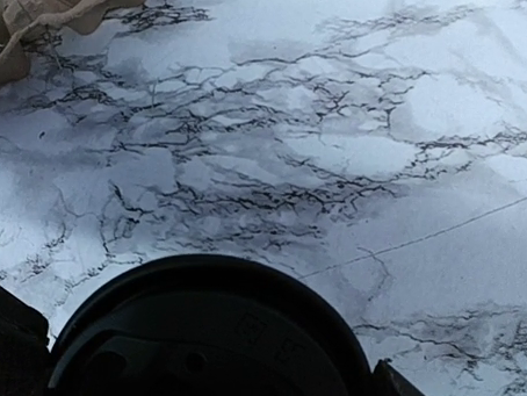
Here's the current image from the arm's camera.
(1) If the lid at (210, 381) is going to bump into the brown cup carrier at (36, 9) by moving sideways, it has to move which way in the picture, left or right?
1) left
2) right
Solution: 1
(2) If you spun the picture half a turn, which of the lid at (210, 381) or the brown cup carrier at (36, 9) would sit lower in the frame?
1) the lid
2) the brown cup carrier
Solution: 2
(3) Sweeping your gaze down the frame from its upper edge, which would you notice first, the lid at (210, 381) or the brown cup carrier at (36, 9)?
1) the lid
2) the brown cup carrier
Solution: 2
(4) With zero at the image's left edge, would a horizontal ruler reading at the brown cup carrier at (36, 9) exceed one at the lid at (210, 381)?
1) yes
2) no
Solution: 2
